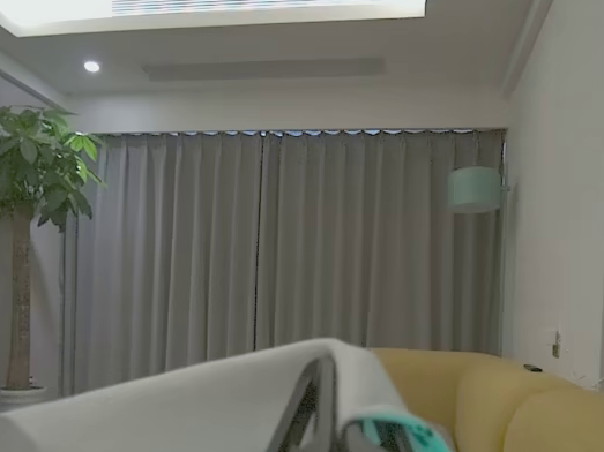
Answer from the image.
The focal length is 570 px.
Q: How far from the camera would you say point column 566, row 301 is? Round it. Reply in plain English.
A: Point column 566, row 301 sits about 201 centimeters away.
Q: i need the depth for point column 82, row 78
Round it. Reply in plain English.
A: 407 centimeters or so.
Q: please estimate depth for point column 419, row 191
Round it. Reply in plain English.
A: I'd say 375 centimeters.
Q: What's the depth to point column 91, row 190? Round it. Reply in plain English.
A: 400 centimeters, roughly.
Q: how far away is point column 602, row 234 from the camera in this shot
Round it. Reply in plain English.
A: Point column 602, row 234 sits about 167 centimeters away.
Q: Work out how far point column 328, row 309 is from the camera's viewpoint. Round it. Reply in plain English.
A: It's 372 centimeters away.
